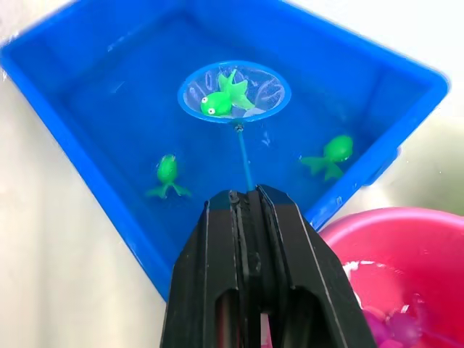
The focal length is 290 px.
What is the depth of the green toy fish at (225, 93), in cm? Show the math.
True size ≈ 3.3 cm
Endpoints: (201, 100), (247, 87)
Size in the image = √((247 − 201)² + (100 − 87)²) = 48 px
Depth = focal length × true size / size in the image = 290 × 3.3 / 48 = 19.9 cm
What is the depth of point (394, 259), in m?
0.165
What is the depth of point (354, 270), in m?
0.171
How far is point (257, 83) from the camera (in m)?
0.198
